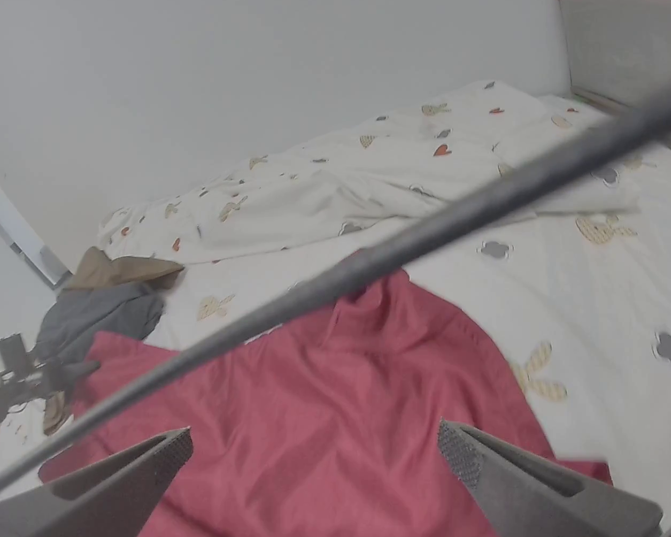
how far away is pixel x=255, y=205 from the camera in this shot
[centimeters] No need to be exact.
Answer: 57
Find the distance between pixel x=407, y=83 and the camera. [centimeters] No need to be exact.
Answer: 78
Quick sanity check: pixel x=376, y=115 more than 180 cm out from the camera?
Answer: No
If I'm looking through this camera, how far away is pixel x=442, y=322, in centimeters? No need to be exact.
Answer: 24
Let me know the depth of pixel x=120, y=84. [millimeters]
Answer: 784
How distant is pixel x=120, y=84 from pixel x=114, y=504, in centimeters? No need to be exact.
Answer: 133
